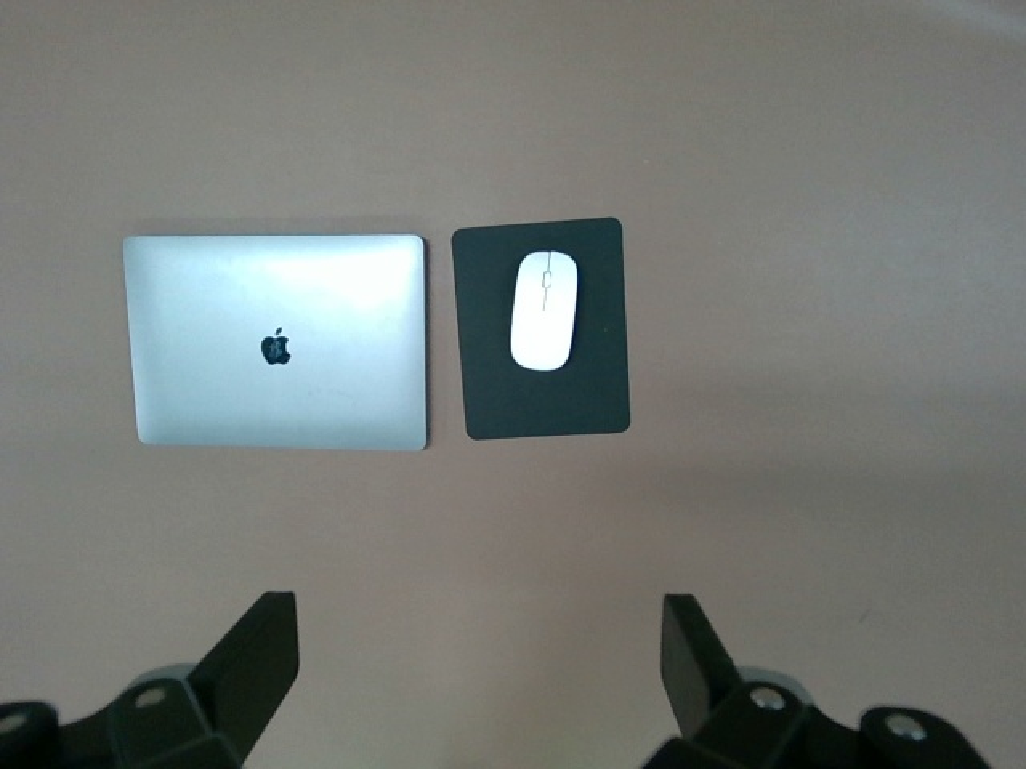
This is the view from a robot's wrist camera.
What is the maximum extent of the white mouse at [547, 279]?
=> 112 mm
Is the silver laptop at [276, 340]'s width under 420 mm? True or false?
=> True
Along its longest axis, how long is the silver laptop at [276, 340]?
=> 304 mm
